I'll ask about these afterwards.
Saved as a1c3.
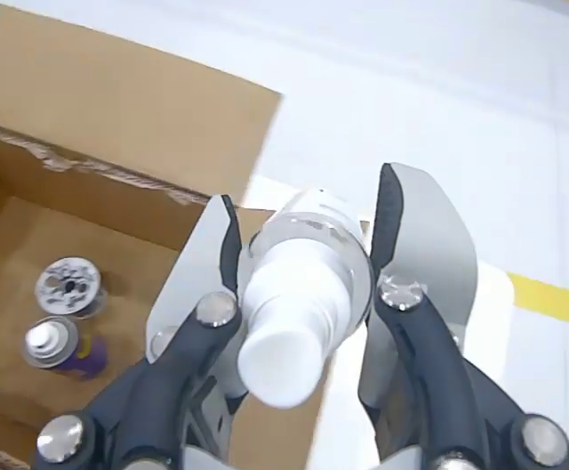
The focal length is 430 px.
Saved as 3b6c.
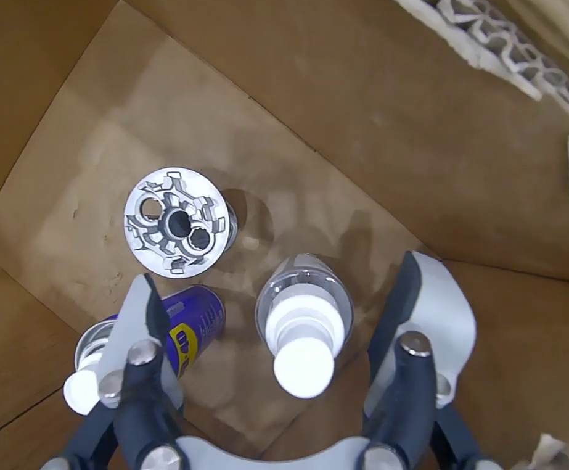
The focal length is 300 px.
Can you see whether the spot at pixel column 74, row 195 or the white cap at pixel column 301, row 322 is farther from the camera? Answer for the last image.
the spot at pixel column 74, row 195
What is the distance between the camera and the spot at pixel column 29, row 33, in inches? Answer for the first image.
~16.1 inches
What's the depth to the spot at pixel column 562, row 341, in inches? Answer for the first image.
~43.4 inches
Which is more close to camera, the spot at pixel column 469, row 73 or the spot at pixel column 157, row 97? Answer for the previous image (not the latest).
the spot at pixel column 157, row 97
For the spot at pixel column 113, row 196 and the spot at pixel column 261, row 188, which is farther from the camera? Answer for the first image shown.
the spot at pixel column 261, row 188
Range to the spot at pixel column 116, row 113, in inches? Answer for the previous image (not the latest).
~15.4 inches
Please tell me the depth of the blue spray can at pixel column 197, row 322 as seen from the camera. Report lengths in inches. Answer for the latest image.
~6.9 inches
